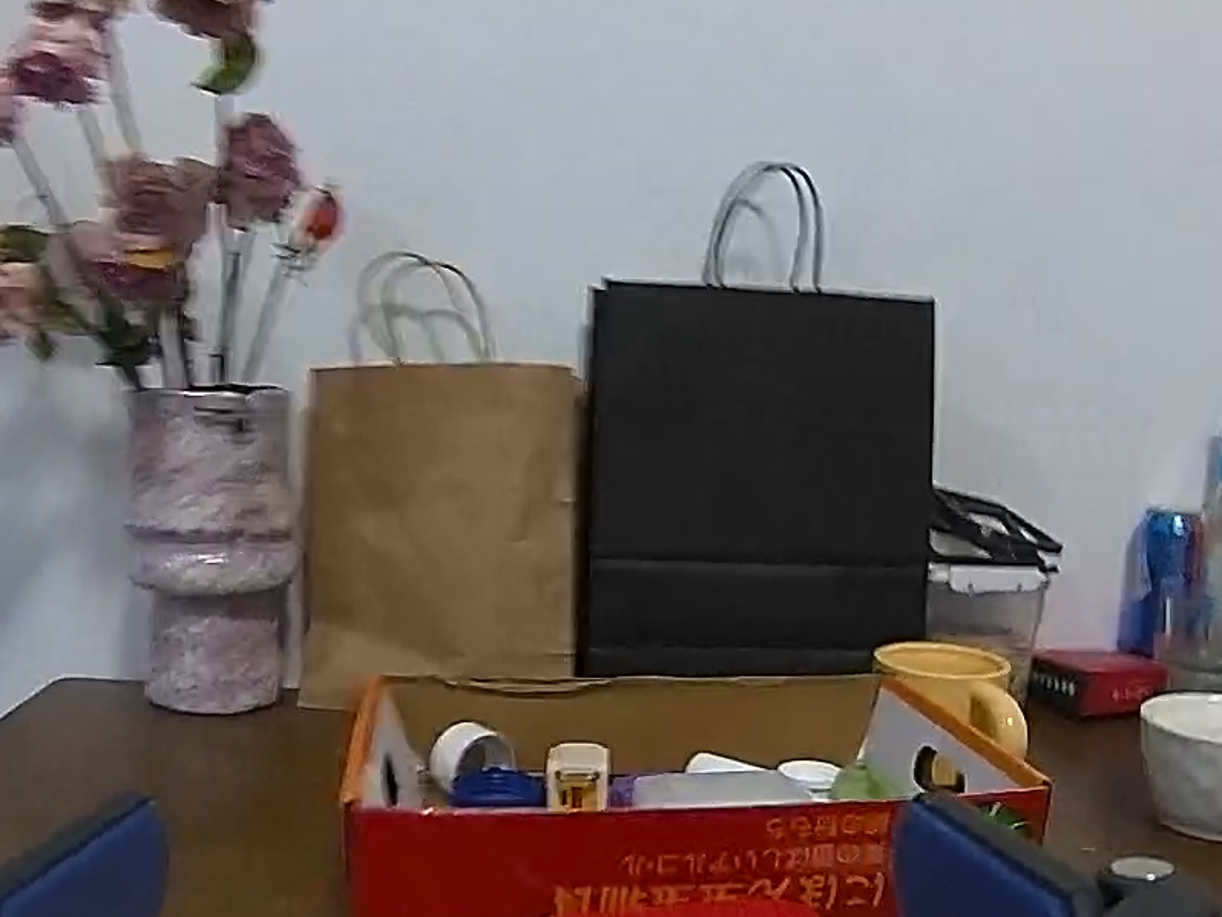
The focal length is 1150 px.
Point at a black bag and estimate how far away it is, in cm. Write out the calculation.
Pixel: (756, 463)
Edges: (585, 477), (931, 485)
Span in the image = √((931 − 585)² + (485 − 477)²) = 346 px
Real span ≈ 26.1 cm
Depth = focal length × real span ÷ span in the image = 1150 × 26.1 ÷ 346 = 86.7 cm
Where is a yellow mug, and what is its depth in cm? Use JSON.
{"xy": [962, 678], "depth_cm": 70.5}
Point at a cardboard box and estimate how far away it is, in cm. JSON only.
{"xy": [442, 879], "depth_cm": 48.0}
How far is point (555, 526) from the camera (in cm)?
86.0
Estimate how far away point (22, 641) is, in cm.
94.4
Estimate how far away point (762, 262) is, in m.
0.914
